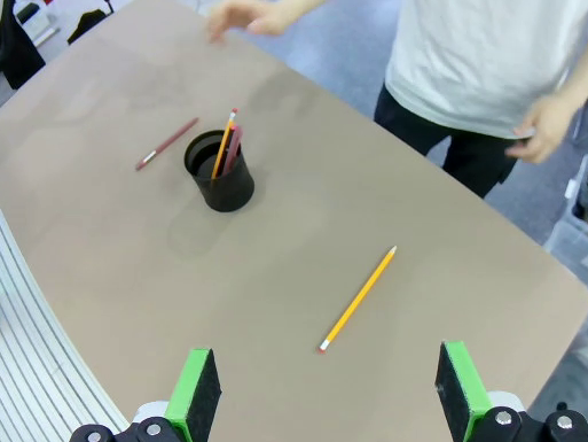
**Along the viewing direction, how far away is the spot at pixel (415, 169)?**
roughly 630 millimetres

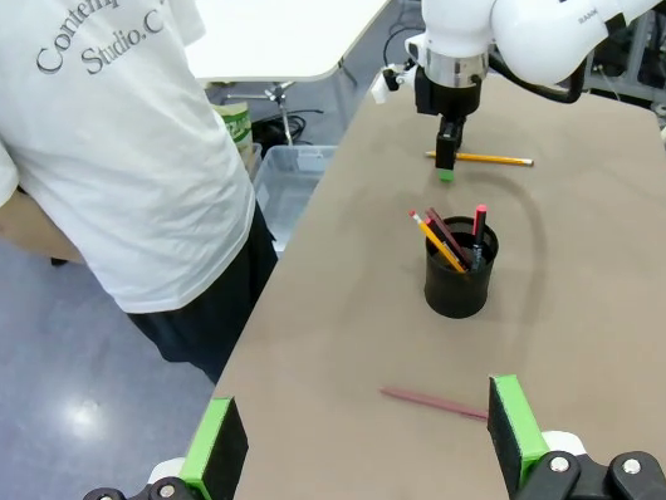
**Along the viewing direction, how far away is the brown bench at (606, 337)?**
roughly 498 millimetres

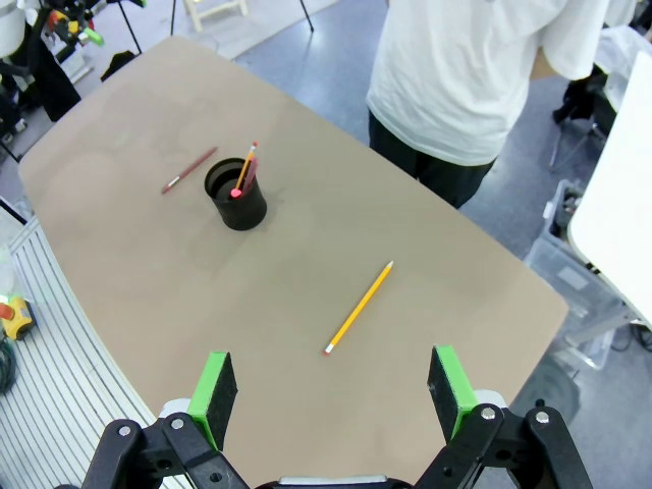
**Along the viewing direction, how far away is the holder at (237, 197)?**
roughly 528 millimetres

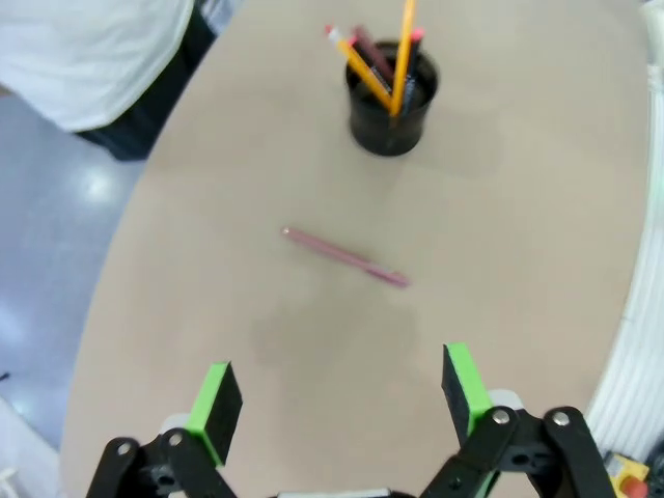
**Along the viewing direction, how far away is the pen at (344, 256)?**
roughly 380 millimetres

